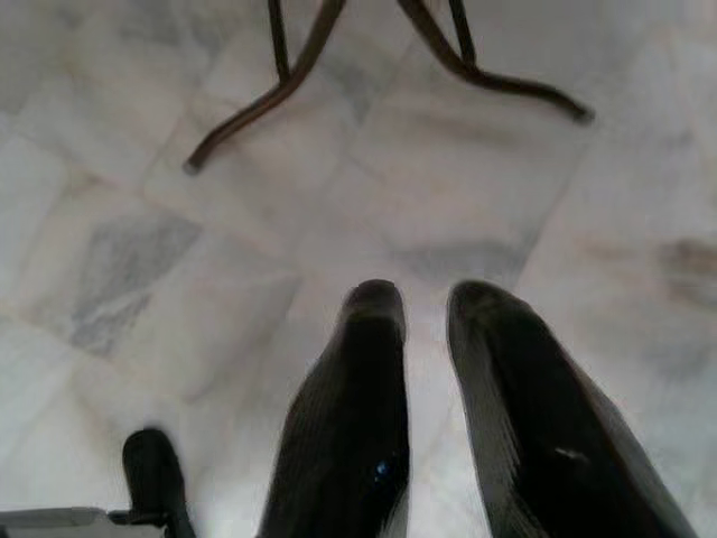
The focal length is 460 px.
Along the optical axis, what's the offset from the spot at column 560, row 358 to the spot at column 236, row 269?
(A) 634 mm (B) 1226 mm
A
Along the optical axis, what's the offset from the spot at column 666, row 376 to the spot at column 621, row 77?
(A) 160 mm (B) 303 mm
A
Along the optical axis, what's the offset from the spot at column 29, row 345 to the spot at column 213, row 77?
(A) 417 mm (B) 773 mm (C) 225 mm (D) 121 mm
D
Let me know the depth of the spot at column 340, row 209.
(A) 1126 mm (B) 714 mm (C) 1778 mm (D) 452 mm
B
